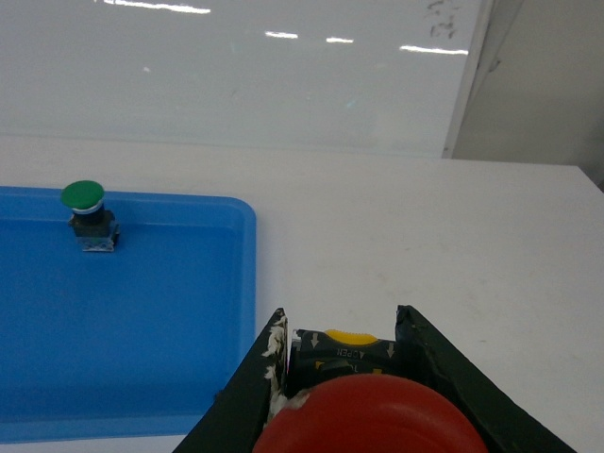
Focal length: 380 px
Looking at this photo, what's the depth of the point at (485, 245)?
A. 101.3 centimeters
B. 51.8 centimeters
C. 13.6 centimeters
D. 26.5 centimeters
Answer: B
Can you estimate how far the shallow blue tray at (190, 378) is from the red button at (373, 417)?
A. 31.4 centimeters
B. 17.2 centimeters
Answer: A
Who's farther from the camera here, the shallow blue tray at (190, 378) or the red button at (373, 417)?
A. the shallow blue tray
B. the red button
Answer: A
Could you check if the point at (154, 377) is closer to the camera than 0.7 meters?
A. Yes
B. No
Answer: A
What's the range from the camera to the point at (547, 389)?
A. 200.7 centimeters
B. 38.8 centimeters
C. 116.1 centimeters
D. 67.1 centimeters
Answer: B
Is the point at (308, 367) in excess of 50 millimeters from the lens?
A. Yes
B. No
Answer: A
